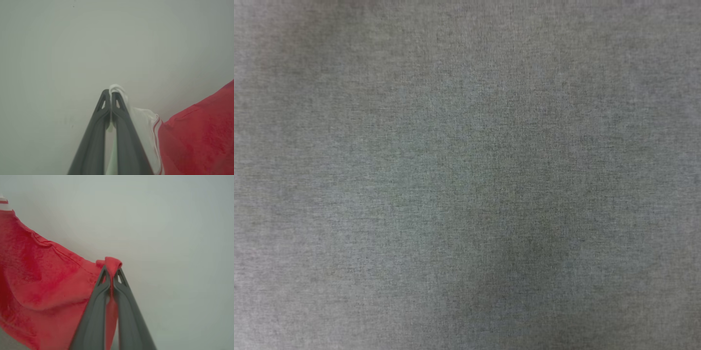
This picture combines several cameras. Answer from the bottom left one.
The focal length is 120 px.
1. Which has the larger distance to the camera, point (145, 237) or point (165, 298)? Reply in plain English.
Point (165, 298) is more distant.
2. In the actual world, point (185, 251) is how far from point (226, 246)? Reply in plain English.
Just about 9.0 cm.
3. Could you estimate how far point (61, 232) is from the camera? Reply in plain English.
Close to 28.0 cm.
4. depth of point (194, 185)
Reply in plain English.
Its depth is about 24.3 cm.
